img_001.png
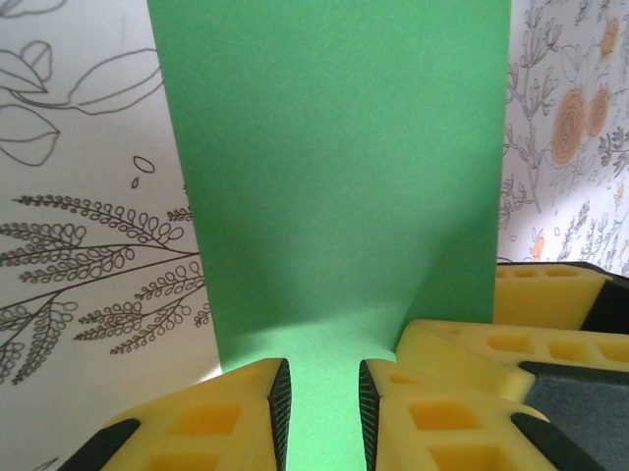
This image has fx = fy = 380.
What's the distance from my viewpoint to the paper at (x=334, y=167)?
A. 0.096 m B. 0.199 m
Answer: A
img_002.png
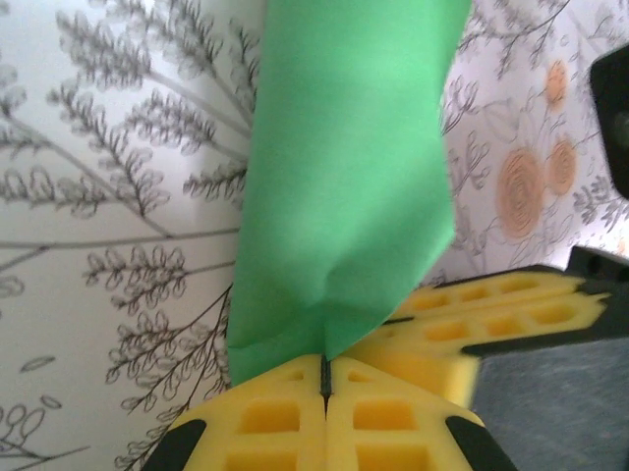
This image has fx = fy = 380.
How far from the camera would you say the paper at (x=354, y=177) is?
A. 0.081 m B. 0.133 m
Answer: A
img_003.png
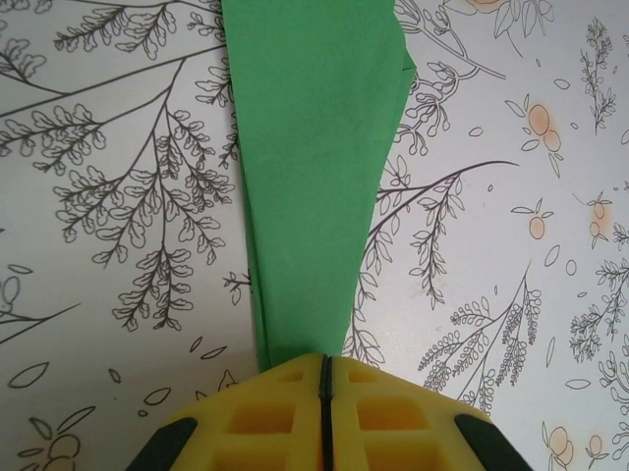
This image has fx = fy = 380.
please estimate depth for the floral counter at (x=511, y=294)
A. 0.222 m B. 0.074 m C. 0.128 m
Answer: C
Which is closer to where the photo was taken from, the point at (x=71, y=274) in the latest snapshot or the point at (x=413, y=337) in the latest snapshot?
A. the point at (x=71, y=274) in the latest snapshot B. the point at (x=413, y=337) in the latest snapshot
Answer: A
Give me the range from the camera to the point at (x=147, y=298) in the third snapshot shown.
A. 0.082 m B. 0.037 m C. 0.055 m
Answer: A
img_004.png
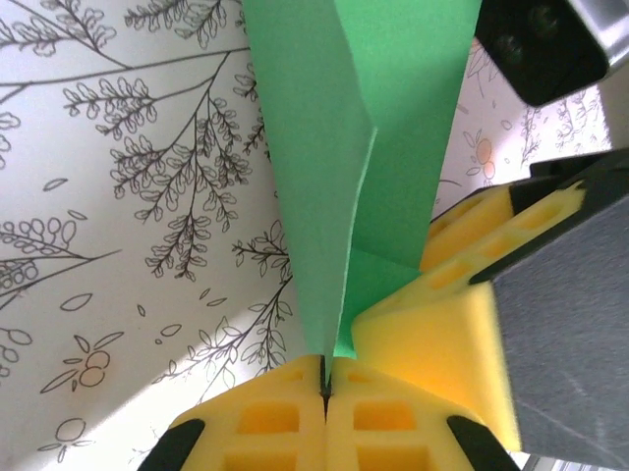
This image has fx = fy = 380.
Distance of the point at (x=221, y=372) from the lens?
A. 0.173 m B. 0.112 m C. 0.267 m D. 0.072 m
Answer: B
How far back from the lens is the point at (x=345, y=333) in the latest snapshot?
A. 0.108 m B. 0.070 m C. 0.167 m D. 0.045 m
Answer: A
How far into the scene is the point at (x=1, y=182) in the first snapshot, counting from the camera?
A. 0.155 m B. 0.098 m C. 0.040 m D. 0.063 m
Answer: D
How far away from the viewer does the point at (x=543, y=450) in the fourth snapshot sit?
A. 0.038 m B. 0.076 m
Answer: B
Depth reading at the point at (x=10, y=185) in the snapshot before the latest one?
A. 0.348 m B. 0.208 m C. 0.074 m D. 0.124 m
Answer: C
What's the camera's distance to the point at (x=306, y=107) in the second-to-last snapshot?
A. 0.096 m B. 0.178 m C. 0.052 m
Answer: A
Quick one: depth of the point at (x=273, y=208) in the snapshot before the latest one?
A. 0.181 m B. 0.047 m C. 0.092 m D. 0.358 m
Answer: C
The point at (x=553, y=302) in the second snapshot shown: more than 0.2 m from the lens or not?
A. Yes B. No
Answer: B
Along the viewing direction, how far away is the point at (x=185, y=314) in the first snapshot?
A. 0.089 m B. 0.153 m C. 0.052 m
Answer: A
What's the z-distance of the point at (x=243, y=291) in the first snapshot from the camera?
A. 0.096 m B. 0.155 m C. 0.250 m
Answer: A
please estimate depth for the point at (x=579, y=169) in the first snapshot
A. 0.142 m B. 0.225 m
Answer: B
